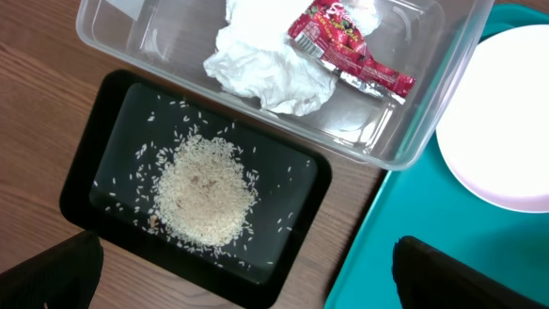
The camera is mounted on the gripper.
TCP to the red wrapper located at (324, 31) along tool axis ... 26.0 cm
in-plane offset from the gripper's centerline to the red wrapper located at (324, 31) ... 7.7 cm right, then 3.5 cm up
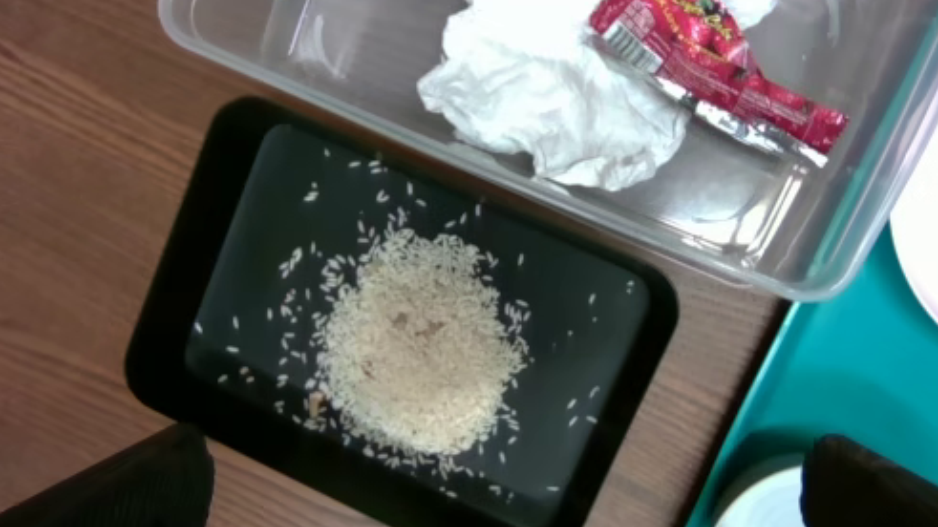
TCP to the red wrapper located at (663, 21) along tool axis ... 25.9 cm
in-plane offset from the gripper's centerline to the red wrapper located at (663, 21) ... 7.8 cm right, then 3.4 cm up
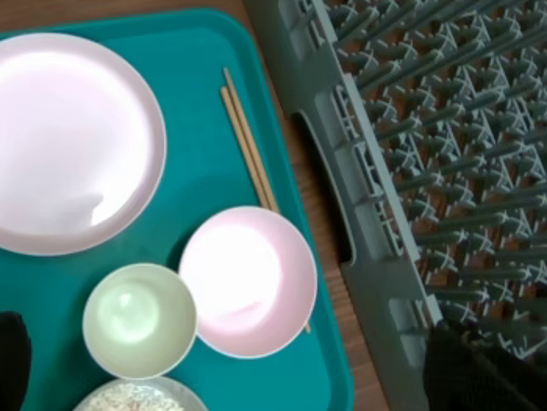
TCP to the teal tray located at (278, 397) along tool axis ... 23.8 cm
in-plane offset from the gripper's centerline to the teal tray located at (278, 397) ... 4.4 cm right, then 31.3 cm down
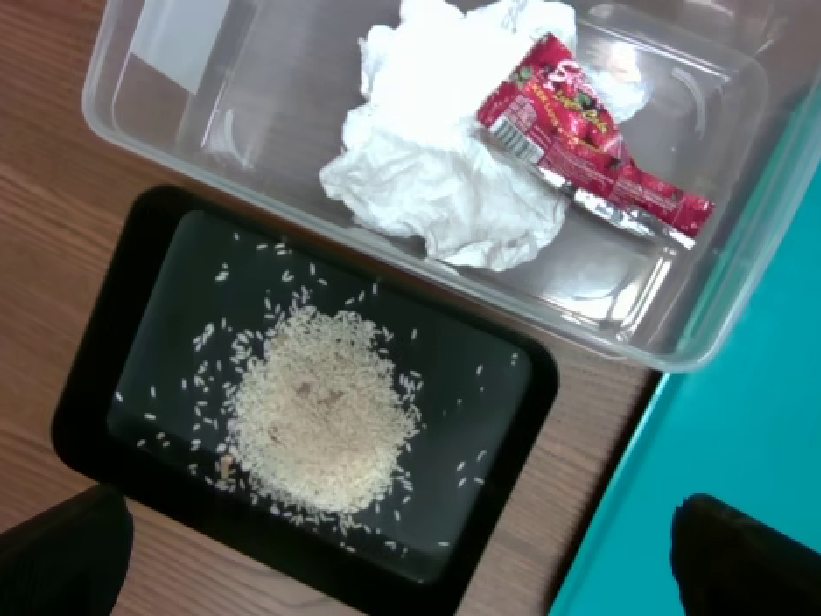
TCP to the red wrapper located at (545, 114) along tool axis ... 26.0 cm
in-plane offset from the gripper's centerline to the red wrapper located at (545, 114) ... 7.7 cm right, then 3.5 cm up
